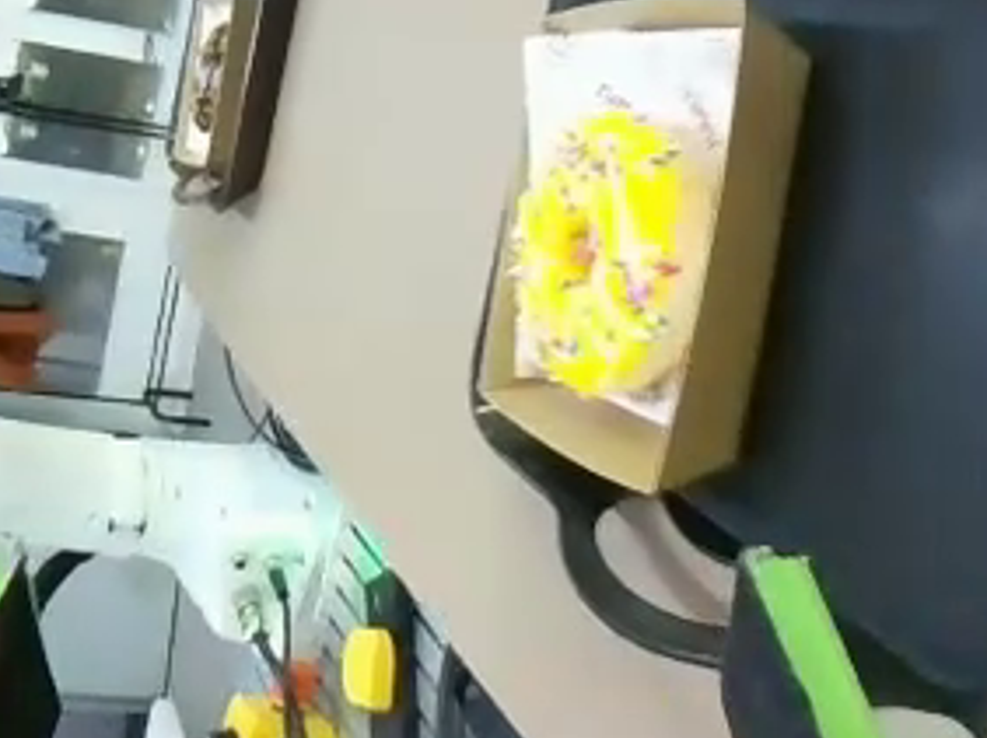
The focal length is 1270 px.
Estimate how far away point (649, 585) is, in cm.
40.3
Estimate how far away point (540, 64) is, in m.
0.46
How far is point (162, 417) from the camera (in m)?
4.48
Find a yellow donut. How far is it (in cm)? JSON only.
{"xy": [614, 225], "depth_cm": 39.8}
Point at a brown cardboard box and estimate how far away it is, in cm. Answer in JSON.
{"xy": [645, 456], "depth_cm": 37.1}
